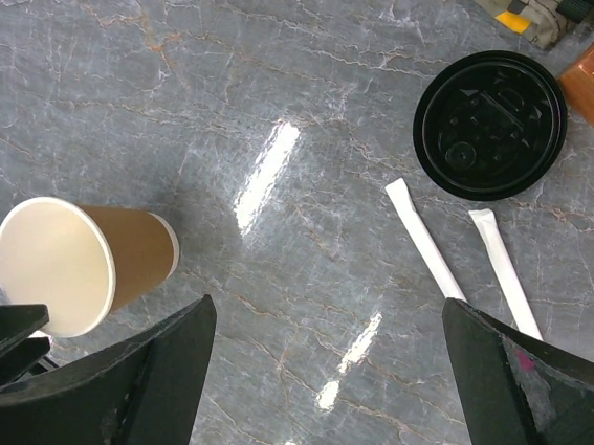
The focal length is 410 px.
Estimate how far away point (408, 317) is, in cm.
30.6
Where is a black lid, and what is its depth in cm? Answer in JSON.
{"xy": [490, 126], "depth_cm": 26.7}
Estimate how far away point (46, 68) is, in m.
0.334
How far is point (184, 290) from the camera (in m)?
0.341
